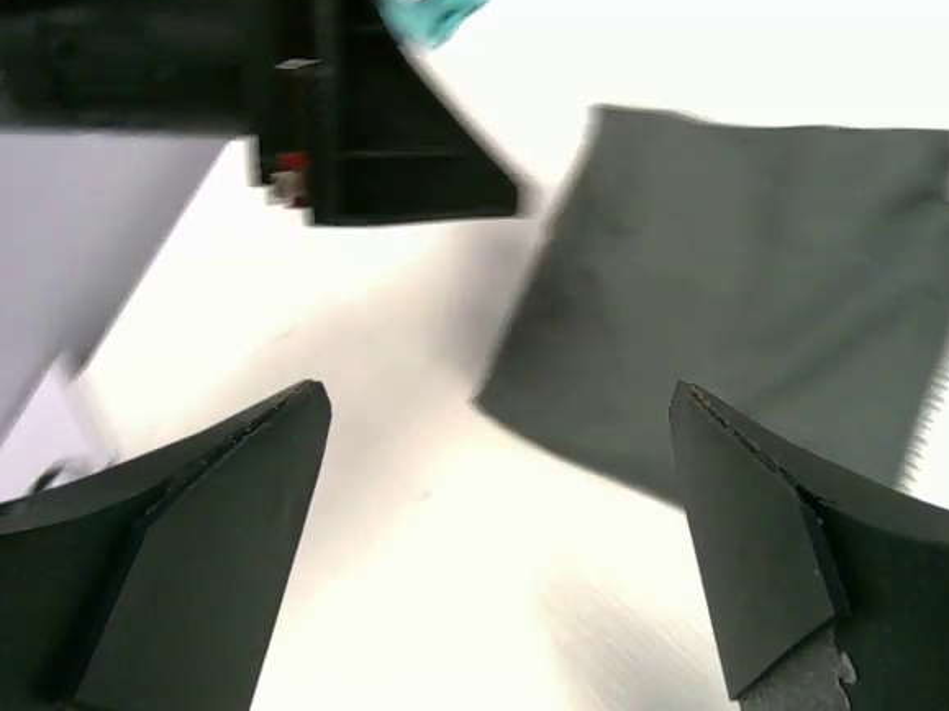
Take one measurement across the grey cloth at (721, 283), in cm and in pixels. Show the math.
True size ≈ 22.4 cm
Opposite edges: (554, 223), (936, 361)
Apparent size = sqrt((936 - 554)^2 + (361 - 223)^2) = 406 px
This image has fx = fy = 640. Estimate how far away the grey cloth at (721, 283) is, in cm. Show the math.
Distance from the camera = focal length * true size / apparent size = 640 * 22.4 / 406 = 35.3 cm
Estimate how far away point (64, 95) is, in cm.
21.1
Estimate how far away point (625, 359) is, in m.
0.36
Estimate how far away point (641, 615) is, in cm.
31.5
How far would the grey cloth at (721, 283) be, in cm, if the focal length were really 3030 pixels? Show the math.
Distance from the camera = focal length * true size / apparent size = 3030 * 22.4 / 406 = 167.2 cm
